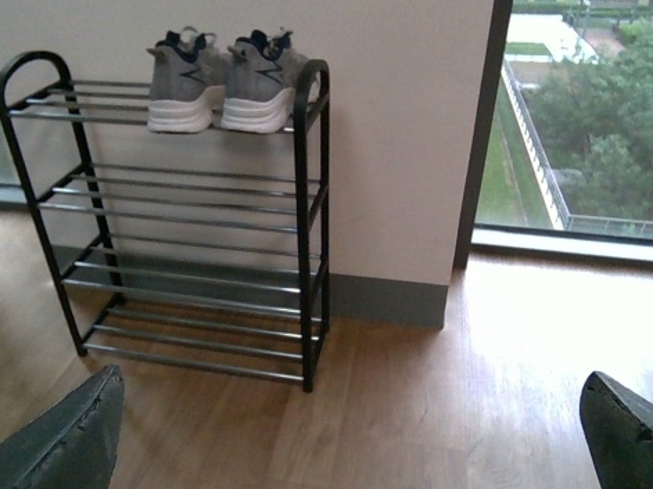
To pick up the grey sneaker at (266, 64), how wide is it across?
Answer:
3.6 in.
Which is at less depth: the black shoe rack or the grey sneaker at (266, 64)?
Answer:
The grey sneaker.
